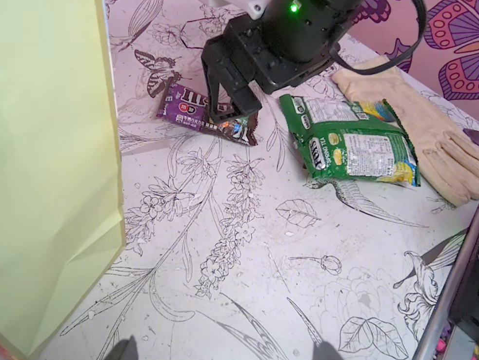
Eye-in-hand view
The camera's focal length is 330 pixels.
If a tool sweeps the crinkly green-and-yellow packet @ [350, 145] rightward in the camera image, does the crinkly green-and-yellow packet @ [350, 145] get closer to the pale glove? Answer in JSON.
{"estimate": "yes"}
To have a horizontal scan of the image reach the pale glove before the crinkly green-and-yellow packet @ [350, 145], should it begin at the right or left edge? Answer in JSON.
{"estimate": "right"}
